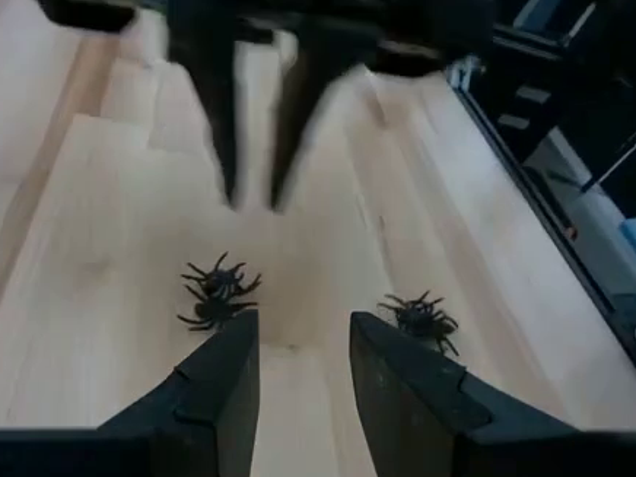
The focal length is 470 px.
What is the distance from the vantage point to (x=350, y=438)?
0.183 metres

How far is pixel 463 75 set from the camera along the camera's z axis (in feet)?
1.605

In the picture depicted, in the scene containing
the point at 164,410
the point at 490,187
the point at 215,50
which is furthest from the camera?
the point at 490,187

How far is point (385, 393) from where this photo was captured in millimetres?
83

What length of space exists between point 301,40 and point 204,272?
0.356ft

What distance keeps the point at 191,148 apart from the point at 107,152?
0.049 m

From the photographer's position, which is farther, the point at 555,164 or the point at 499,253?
the point at 555,164

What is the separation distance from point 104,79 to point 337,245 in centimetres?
18.5

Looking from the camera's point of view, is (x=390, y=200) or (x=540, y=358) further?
(x=390, y=200)

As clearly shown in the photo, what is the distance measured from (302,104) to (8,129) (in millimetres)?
160

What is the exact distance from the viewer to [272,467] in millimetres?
163

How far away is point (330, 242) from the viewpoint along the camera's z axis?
0.258m

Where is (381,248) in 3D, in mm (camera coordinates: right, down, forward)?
(34, 6, 270)

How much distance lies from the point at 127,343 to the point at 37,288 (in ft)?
0.144

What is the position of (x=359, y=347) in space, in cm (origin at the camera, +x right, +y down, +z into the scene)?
(0.8, 2.2, 9.7)

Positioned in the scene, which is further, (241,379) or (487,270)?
(487,270)

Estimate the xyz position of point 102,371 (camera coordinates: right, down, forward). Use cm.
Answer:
(-7.9, 4.9, 16.4)

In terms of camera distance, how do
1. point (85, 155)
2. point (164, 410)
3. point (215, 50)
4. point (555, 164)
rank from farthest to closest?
point (555, 164) > point (85, 155) > point (215, 50) > point (164, 410)

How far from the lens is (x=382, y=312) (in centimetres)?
23.6

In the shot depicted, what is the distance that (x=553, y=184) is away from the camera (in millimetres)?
2409

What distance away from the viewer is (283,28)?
0.200m

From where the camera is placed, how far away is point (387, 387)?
83mm

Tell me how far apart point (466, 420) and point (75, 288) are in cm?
16.9
